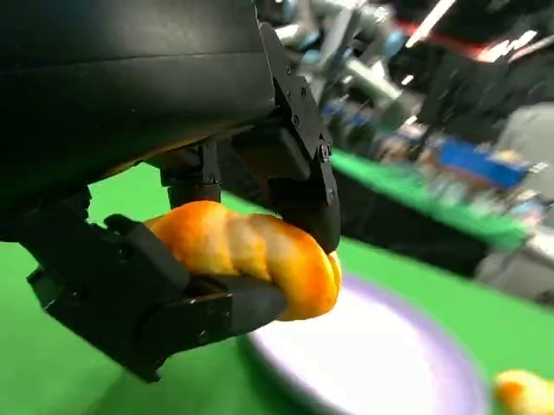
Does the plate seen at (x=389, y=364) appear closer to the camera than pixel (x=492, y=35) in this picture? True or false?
True
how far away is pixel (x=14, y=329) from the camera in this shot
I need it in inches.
7.4 inches
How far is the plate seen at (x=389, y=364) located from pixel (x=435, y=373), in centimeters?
3.9 centimeters
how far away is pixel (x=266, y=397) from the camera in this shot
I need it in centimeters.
20.2 centimeters
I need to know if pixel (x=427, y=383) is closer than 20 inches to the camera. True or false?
True
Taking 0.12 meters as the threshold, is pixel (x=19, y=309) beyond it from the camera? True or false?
True
